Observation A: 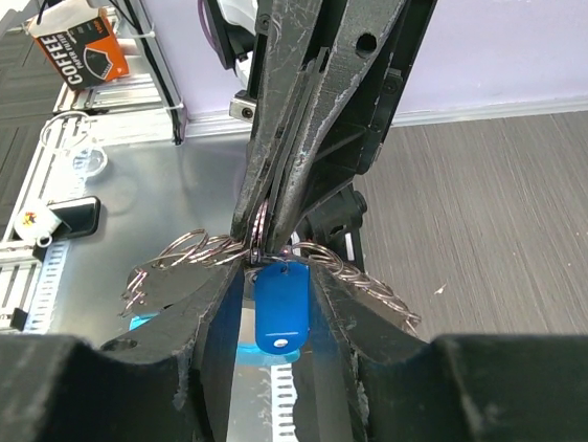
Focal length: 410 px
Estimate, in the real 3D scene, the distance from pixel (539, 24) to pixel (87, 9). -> 0.798 metres
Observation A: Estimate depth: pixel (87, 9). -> 0.757 metres
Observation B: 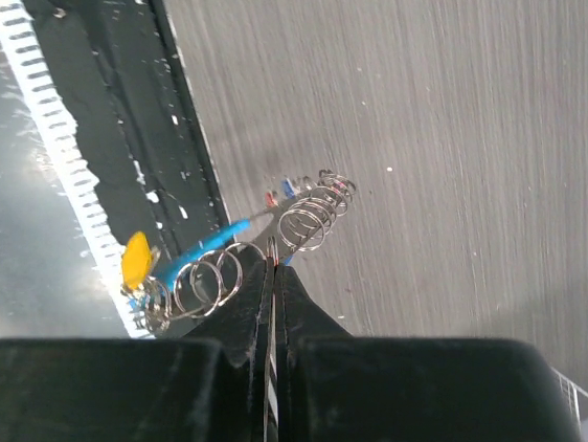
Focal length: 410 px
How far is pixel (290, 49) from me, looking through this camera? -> 0.404 metres
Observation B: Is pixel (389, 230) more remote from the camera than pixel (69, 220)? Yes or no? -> yes
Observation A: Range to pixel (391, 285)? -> 0.590 metres
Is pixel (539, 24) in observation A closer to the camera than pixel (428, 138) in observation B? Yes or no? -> no
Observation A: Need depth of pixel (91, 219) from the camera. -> 0.672 metres
